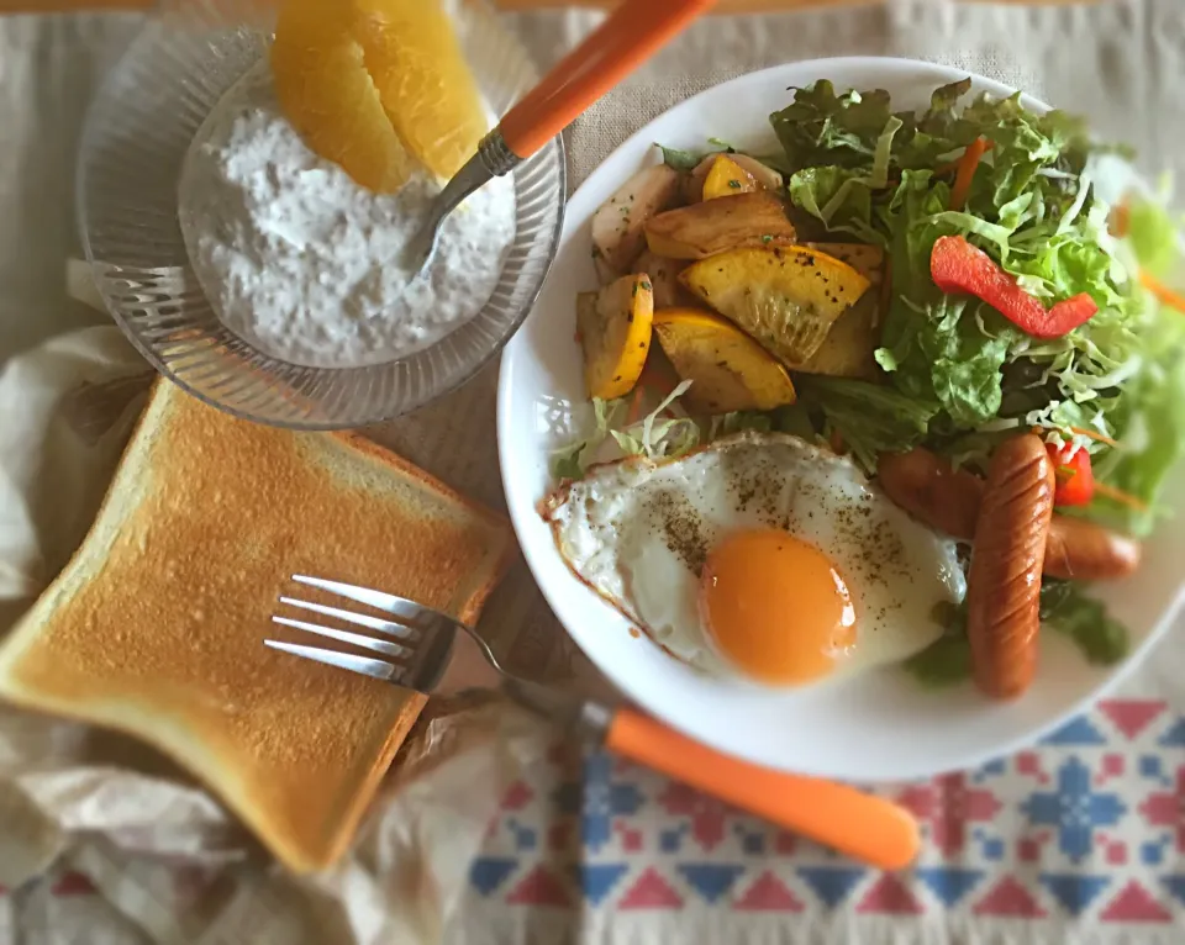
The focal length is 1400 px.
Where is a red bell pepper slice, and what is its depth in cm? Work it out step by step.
Position in the image: (1004, 290)
Opposite edges: (930, 254), (1078, 326)
Size in the image = √((1078 - 930)² + (326 - 254)²) = 165 px
True size ≈ 4.7 cm
Depth = focal length · true size / size in the image = 1400 · 4.7 / 165 = 39.9 cm
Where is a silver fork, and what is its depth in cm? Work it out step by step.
Position in the image: (615, 728)
Opposite edges: (279, 600), (916, 846)
Size in the image = √((916 - 279)² + (846 - 600)²) = 683 px
True size ≈ 20.5 cm
Depth = focal length · true size / size in the image = 1400 · 20.5 / 683 = 42.0 cm
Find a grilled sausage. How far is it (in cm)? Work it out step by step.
Position in the image: (1009, 566)
Opposite edges: (996, 697), (1026, 433)
Size in the image = √((1026 - 996)² + (697 - 433)²) = 266 px
True size ≈ 7.4 cm
Depth = focal length · true size / size in the image = 1400 · 7.4 / 266 = 38.9 cm
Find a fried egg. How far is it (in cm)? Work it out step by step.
Position in the image: (759, 558)
Opposite edges: (544, 513), (959, 598)
Size in the image = √((959 - 544)² + (598 - 513)²) = 424 px
True size ≈ 12.8 cm
Depth = focal length · true size / size in the image = 1400 · 12.8 / 424 = 42.3 cm
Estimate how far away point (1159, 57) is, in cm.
45.2
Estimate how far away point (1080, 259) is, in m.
0.406
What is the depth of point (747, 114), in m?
0.430
